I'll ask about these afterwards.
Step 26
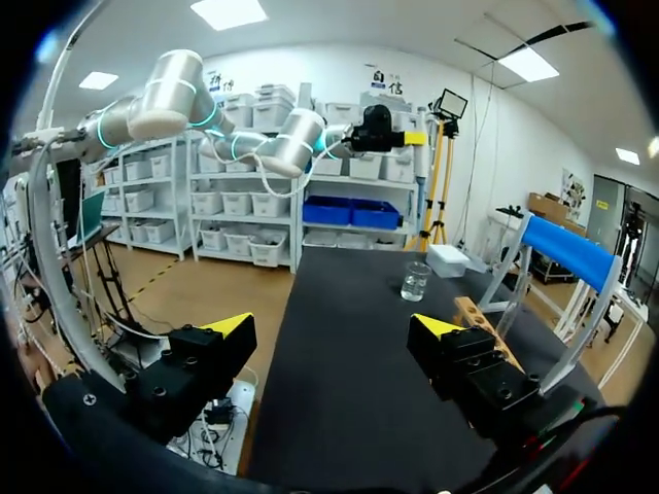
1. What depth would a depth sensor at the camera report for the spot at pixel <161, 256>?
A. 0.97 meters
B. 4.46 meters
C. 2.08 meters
C. 2.08 meters
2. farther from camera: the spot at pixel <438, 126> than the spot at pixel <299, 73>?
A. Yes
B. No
B. No
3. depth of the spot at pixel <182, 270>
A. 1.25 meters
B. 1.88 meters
B. 1.88 meters
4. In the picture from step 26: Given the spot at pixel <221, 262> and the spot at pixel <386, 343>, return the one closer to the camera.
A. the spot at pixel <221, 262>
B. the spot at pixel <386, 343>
B. the spot at pixel <386, 343>
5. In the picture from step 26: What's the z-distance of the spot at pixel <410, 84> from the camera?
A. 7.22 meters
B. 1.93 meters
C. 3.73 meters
B. 1.93 meters
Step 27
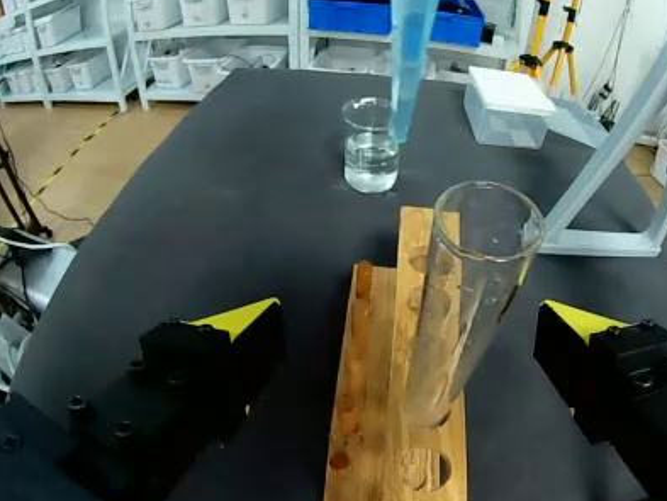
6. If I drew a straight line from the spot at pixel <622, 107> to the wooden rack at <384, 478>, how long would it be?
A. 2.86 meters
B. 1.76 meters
A. 2.86 meters
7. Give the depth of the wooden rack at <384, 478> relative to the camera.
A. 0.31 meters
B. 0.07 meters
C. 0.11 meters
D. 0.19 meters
D. 0.19 meters
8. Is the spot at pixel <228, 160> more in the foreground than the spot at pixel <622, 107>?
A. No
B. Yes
B. Yes
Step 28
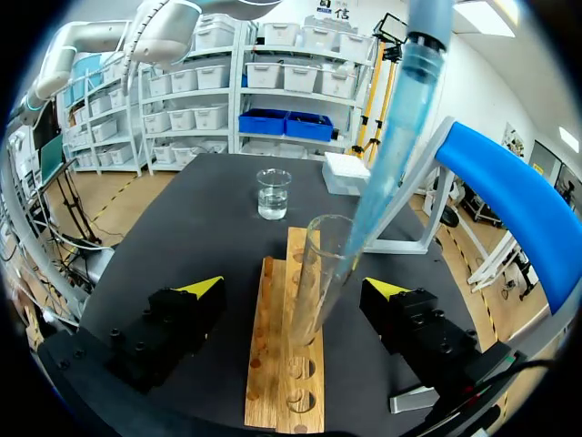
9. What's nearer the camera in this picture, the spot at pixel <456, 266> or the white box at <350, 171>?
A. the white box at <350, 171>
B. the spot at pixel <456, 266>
A. the white box at <350, 171>
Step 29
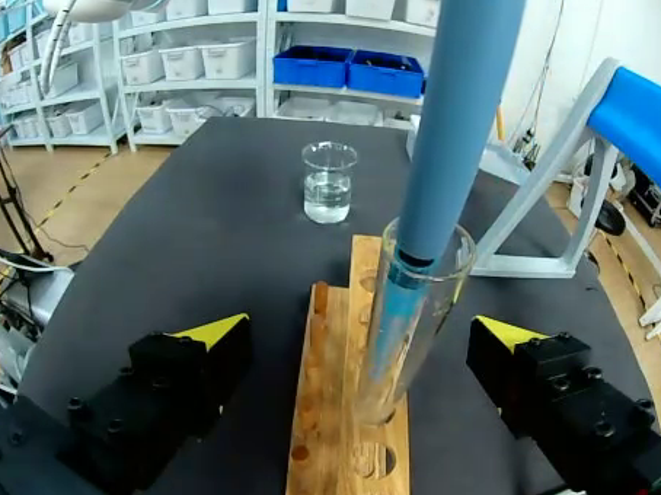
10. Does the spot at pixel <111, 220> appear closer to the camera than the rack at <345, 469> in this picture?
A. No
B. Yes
A. No
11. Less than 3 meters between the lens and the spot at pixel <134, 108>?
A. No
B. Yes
B. Yes
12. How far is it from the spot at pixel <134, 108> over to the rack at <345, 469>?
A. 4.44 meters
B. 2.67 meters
B. 2.67 meters
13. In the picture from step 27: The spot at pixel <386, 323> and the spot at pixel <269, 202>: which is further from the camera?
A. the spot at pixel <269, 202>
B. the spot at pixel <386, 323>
A. the spot at pixel <269, 202>
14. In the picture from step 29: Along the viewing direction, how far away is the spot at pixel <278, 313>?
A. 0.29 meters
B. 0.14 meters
A. 0.29 meters
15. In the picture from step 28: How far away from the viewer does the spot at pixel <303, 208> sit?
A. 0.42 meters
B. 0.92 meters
A. 0.42 meters
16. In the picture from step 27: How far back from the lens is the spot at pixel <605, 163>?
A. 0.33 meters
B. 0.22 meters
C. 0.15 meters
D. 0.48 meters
B. 0.22 meters
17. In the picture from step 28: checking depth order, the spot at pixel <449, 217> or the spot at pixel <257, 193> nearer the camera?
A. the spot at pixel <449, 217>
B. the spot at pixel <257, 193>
B. the spot at pixel <257, 193>
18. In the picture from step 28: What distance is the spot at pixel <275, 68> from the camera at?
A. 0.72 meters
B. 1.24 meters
B. 1.24 meters
